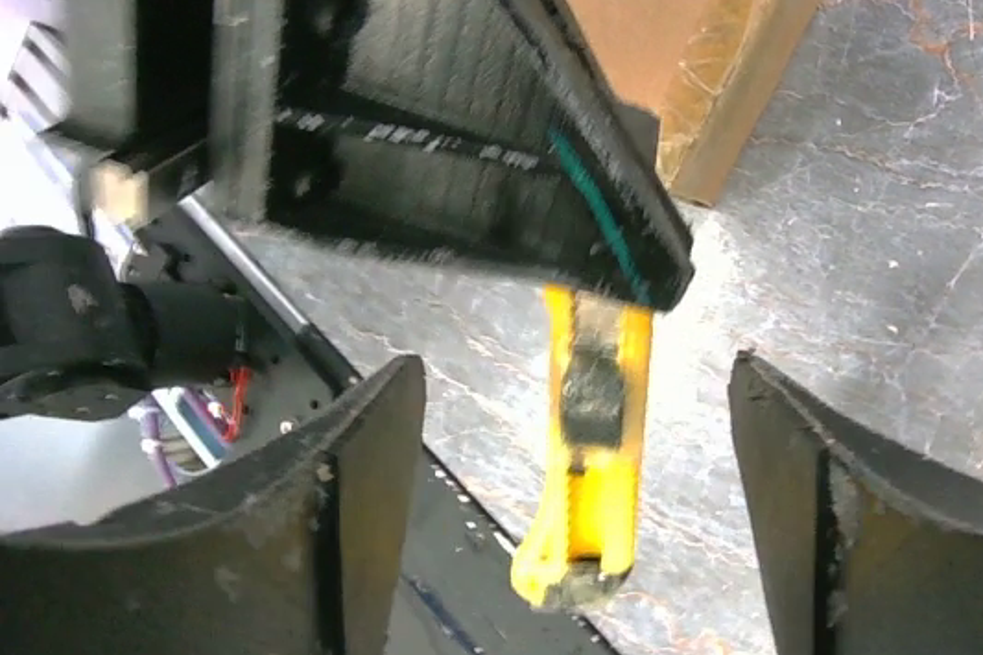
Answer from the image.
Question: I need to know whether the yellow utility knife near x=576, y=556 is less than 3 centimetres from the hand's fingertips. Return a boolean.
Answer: false

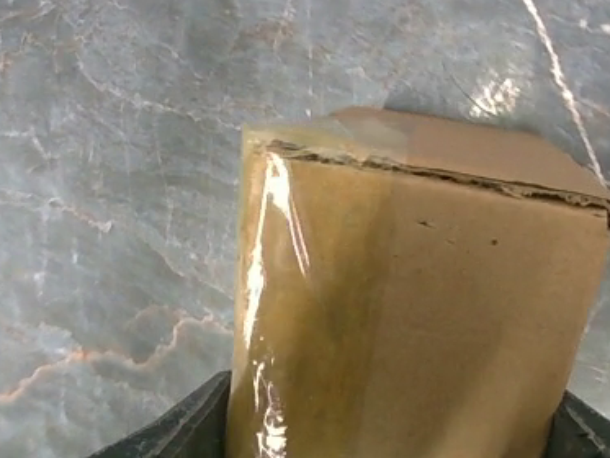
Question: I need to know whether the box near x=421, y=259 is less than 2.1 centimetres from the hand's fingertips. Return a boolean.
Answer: false

